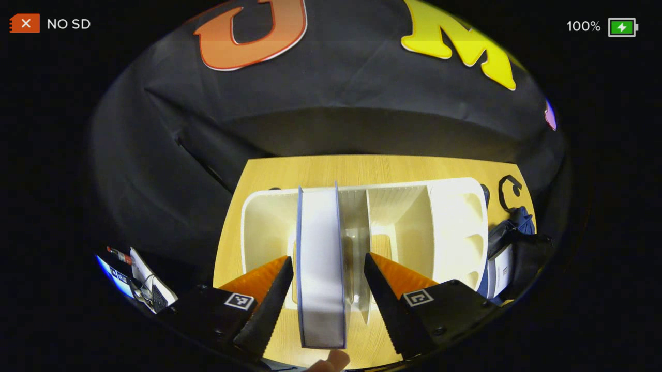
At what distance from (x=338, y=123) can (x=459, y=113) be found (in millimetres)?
319

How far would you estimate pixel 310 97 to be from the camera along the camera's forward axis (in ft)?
1.017

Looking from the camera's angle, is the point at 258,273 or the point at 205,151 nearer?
the point at 258,273

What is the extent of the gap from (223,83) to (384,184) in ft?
1.384

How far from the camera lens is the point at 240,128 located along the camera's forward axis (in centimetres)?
39.0

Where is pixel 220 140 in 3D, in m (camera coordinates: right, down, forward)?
(-0.370, -0.184, 0.455)

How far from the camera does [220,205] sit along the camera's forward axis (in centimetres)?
65.9

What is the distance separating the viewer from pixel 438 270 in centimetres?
14.5

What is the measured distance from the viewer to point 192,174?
0.488 m

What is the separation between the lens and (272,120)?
36.3 centimetres

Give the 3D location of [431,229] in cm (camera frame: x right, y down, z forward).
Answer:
(12.6, 5.8, 17.1)

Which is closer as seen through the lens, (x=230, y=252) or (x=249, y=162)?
(x=230, y=252)

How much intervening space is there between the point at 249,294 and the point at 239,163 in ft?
1.971

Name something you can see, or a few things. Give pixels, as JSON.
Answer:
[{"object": "bookshelf", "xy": [455, 217]}]

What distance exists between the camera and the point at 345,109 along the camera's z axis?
330 millimetres

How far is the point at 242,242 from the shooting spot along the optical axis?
0.186 meters

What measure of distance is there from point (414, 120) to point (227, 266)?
24.39 inches
